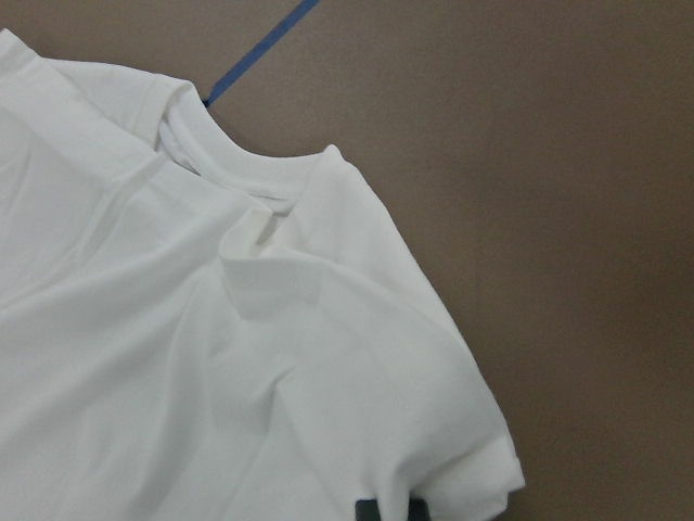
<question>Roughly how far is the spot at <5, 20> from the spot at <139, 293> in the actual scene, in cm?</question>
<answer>approximately 29.5 centimeters</answer>
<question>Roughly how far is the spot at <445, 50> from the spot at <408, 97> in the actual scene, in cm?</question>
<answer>approximately 4.0 centimeters</answer>
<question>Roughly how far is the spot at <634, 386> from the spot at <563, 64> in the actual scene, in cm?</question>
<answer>approximately 19.5 centimeters</answer>
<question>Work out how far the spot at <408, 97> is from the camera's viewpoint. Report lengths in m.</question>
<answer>approximately 0.328 meters</answer>
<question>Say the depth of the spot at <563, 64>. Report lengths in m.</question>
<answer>approximately 0.311 meters</answer>
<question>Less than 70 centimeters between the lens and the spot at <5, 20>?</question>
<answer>yep</answer>
